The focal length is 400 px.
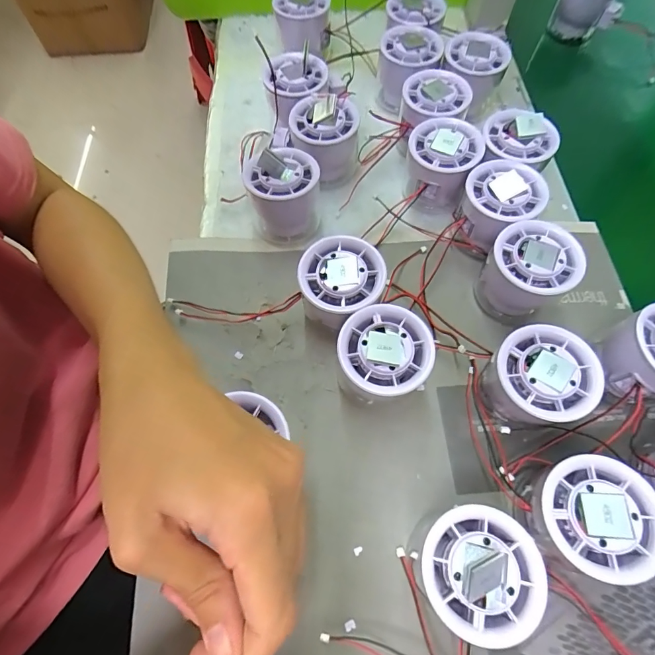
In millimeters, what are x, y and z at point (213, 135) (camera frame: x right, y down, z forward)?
(-115, -194, 400)

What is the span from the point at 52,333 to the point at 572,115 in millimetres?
704

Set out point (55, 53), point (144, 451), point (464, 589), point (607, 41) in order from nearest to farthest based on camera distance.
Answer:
point (144, 451)
point (464, 589)
point (607, 41)
point (55, 53)

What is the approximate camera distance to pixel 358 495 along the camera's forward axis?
254 mm

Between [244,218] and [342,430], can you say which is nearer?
[342,430]

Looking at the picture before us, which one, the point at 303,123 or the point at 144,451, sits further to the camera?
the point at 303,123

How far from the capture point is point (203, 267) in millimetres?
323

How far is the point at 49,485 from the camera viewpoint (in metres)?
0.318

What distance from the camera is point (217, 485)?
139 mm

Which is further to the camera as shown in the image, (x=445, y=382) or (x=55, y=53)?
(x=55, y=53)

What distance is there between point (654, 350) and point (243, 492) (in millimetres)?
250

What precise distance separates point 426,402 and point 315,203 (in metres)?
0.196

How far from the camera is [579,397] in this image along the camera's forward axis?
230mm

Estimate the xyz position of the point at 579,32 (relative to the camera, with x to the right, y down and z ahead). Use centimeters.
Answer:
(29.6, -34.7, 46.6)

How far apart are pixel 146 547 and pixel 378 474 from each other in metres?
0.153

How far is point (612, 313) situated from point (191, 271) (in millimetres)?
336

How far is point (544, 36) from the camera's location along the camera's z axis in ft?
1.558

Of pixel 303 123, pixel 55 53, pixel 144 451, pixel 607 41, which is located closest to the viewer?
pixel 144 451

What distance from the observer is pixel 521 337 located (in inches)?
9.55

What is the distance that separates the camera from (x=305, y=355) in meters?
0.295

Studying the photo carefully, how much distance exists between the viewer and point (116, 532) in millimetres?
139

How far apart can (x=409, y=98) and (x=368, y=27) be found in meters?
0.242

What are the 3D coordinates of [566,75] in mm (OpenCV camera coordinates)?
(307, -324, 509)
